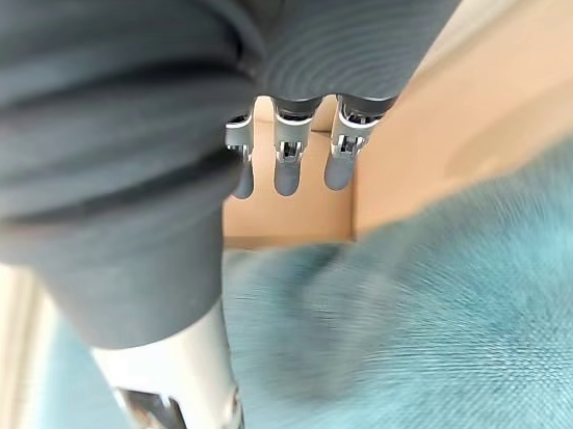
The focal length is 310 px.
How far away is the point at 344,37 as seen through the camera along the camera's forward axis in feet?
0.214

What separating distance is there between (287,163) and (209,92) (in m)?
0.108

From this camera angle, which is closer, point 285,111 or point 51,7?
point 51,7

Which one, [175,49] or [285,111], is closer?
[175,49]

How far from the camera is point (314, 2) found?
5.7 centimetres

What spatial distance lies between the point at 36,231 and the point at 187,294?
1.19 inches

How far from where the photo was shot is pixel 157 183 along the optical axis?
53 millimetres

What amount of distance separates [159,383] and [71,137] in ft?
0.210

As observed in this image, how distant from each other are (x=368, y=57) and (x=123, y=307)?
7.5cm

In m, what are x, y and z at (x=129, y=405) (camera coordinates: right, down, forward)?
(-0.042, 0.051, 0.080)

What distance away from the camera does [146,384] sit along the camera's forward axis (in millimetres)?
77

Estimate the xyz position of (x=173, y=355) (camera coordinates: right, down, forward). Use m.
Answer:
(-0.028, 0.035, 0.075)

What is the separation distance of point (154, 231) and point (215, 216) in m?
0.013

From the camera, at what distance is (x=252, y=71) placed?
0.062 meters

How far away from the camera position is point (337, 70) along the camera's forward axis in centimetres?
7.3

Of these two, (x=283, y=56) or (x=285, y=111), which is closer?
(x=283, y=56)

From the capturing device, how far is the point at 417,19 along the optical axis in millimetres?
65

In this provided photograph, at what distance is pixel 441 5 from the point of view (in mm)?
65

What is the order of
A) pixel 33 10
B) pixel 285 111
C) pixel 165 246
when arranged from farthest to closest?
1. pixel 285 111
2. pixel 165 246
3. pixel 33 10

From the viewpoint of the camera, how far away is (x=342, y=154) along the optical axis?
15.0 cm

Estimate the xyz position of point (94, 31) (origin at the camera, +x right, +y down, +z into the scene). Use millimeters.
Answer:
(-25, -23, 40)

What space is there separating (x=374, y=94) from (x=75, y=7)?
2.71 inches

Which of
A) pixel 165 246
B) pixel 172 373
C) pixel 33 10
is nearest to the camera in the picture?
pixel 33 10
